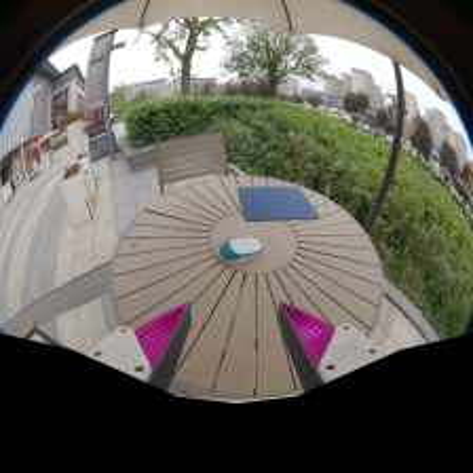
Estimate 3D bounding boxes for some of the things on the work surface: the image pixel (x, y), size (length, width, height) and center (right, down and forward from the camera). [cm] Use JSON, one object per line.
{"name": "white and teal mouse", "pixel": [237, 250], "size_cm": [9.8, 5.3, 2.8], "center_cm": [1.2, 3.3, 43.9]}

